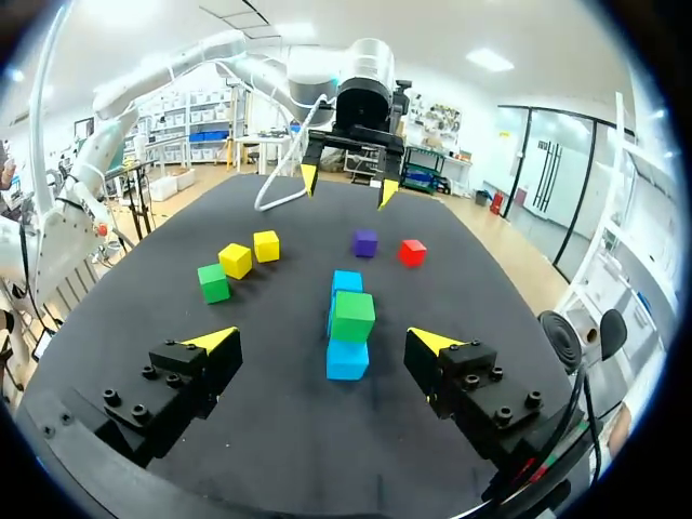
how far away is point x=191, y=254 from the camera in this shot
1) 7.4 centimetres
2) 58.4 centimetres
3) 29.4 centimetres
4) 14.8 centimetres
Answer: 3
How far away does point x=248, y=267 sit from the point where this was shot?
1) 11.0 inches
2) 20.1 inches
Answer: 1
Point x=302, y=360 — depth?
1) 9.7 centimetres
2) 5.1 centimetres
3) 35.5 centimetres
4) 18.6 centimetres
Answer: 4
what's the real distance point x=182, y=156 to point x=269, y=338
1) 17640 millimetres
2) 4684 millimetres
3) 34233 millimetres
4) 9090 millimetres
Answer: 2
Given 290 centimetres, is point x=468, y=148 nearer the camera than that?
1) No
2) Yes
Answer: 1
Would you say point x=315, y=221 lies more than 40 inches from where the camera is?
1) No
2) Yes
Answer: 1
